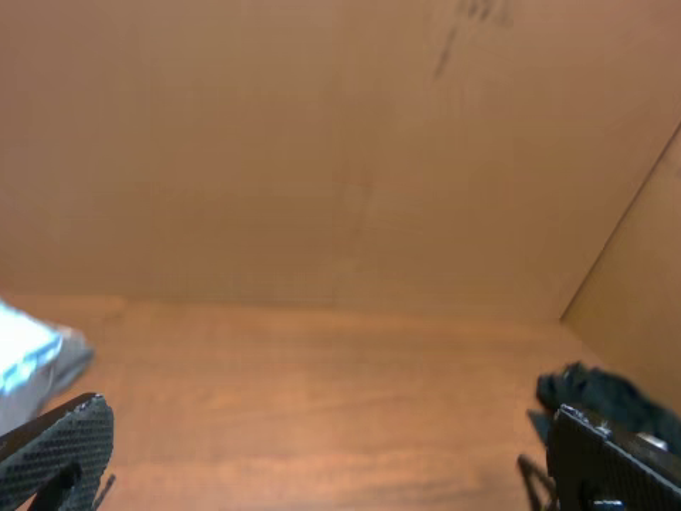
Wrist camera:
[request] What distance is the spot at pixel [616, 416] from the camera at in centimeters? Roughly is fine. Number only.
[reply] 90
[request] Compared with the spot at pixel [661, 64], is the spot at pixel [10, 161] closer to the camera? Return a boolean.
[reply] true
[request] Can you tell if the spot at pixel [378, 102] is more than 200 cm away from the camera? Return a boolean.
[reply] false
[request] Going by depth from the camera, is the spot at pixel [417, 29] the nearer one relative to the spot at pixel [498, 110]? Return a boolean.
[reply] true
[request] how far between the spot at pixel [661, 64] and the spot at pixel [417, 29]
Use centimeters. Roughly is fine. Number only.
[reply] 53
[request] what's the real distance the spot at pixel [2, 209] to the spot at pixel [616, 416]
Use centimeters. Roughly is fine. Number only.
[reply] 116
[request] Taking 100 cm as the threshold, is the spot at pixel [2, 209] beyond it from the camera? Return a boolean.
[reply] false
